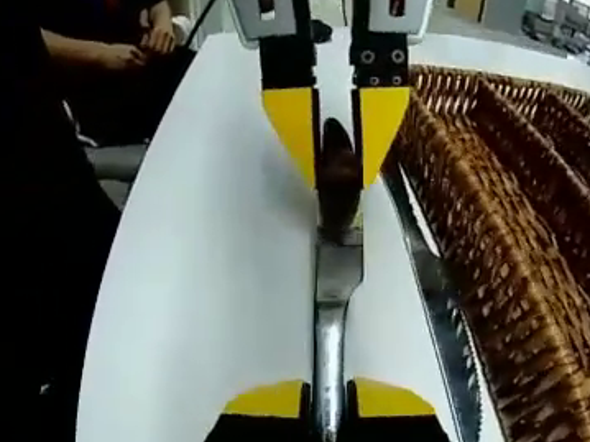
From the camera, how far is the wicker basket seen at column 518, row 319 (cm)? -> about 11.1 centimeters
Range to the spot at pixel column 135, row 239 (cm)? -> about 20.0 centimeters
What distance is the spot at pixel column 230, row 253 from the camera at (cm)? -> about 19.0 centimeters
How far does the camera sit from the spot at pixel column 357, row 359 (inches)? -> about 5.7 inches
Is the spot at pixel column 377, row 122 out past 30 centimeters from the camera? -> no
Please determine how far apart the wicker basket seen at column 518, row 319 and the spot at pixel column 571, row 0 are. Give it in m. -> about 6.078 meters
